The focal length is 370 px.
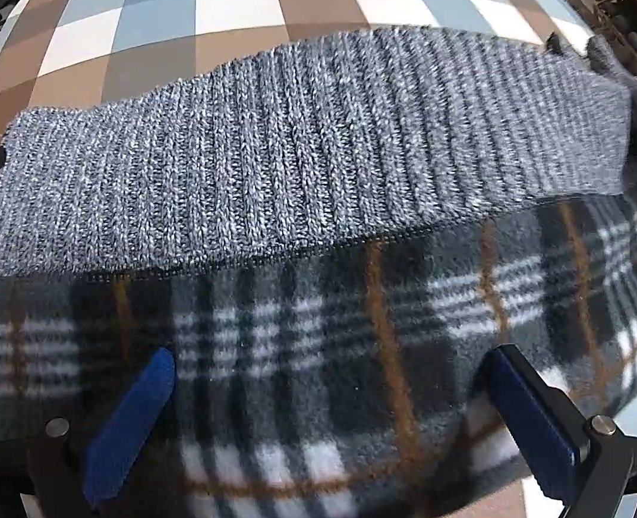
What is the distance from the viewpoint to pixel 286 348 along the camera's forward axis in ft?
0.325

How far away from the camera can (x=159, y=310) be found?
10.1 cm

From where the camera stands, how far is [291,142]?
10.8cm

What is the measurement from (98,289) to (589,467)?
13.8 cm

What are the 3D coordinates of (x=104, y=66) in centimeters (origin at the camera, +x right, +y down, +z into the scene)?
(-13.3, -11.6, 17.4)

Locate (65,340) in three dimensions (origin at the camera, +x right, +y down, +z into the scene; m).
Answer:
(-0.082, 0.027, 0.097)

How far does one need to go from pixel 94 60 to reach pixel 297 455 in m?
0.239

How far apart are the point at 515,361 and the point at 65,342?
13.8cm

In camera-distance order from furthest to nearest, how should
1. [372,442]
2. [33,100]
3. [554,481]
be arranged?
1. [33,100]
2. [372,442]
3. [554,481]

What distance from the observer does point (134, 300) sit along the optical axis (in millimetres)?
101

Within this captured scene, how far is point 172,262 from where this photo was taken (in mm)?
101

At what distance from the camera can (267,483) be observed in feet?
0.298

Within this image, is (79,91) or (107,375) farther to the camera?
(79,91)

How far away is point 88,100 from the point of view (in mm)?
165

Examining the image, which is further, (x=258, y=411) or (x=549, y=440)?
(x=258, y=411)

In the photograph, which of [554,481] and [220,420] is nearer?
[554,481]

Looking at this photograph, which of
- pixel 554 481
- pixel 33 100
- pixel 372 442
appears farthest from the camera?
pixel 33 100

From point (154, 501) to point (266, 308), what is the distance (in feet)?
0.250

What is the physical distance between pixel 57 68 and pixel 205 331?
210 mm

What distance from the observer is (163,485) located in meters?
0.092

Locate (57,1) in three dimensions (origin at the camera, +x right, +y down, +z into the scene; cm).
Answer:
(-22.1, -21.1, 18.9)

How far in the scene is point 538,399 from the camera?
0.073 meters

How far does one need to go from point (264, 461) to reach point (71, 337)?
0.072 metres
